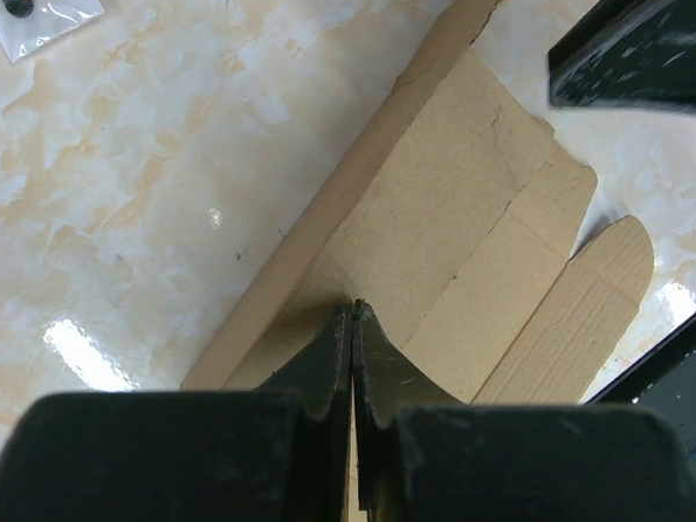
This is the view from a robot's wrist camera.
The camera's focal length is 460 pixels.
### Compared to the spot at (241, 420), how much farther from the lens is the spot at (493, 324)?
About 8.9 inches

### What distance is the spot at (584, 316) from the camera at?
About 10.5 inches

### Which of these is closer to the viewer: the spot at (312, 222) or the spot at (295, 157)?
The spot at (312, 222)

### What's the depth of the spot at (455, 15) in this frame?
About 7.6 inches

